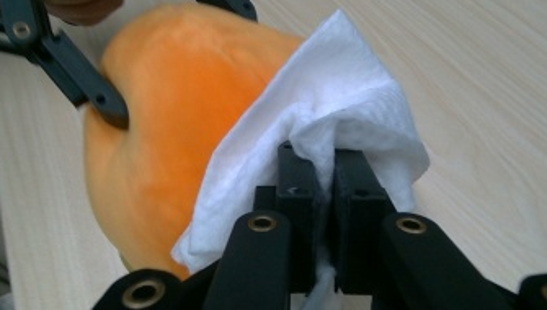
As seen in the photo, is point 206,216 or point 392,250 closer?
point 392,250

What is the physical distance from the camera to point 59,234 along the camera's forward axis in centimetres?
19.1

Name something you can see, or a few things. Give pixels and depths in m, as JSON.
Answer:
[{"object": "bunched white tissue", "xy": [319, 136], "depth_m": 0.085}]

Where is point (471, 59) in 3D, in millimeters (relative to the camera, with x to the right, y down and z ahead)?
(138, -67, 241)

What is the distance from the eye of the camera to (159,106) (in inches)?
4.92

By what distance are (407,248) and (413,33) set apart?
23.7cm

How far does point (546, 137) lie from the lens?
0.670 ft

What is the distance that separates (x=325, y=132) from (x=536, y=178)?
0.561 feet

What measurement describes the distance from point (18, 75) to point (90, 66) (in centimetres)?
17.4

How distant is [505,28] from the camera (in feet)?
0.836

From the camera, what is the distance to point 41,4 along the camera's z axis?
0.440 feet

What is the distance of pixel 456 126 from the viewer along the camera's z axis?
213mm

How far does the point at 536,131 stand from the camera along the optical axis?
0.207 meters

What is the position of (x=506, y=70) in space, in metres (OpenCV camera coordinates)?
(0.158, -0.057, 0.233)

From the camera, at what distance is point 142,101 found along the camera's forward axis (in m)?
0.126

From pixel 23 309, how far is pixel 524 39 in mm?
346

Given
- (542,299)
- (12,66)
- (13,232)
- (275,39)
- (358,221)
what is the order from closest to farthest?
(542,299)
(358,221)
(275,39)
(13,232)
(12,66)
